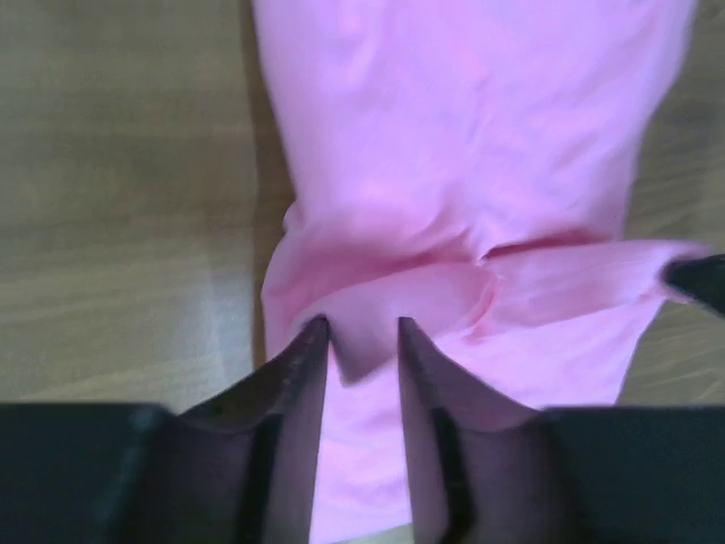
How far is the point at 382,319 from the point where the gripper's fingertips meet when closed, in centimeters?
2.2

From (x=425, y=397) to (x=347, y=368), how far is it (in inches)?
3.22

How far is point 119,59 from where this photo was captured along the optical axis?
0.531ft

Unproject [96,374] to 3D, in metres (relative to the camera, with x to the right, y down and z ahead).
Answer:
(-0.117, 0.046, 0.192)

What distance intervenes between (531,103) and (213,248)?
0.548 ft

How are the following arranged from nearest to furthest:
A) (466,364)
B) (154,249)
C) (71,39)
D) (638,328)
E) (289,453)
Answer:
(289,453) < (71,39) < (154,249) < (466,364) < (638,328)

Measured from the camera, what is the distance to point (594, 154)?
0.240 metres

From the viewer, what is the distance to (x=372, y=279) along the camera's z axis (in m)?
0.204

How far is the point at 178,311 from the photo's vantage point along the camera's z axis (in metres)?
0.196

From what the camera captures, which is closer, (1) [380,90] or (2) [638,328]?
(1) [380,90]

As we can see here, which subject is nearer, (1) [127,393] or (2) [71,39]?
(2) [71,39]

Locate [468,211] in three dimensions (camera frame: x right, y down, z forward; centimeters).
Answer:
(5.0, -2.7, 20.9)

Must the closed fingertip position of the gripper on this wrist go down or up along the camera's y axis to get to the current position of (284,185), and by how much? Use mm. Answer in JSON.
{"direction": "up", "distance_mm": 55}

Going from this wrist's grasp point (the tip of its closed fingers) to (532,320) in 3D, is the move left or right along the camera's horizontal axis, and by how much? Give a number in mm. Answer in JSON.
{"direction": "right", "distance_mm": 88}

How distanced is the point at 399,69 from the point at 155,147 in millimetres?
103

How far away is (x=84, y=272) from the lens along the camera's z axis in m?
0.178

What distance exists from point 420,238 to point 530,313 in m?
0.071

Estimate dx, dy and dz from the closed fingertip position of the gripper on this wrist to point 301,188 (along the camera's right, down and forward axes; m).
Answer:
(-0.023, -0.050, 0.028)

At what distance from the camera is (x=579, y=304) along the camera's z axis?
0.731ft

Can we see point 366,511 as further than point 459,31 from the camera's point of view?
Yes

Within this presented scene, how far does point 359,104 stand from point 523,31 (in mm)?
93

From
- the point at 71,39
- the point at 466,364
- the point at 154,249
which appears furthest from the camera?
the point at 466,364

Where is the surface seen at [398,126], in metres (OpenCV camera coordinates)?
(0.015, -0.059, 0.184)

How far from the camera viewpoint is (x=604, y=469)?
0.031 m

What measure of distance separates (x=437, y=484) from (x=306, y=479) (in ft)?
0.125

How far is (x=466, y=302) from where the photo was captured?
7.61 inches

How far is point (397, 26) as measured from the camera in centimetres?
18.0
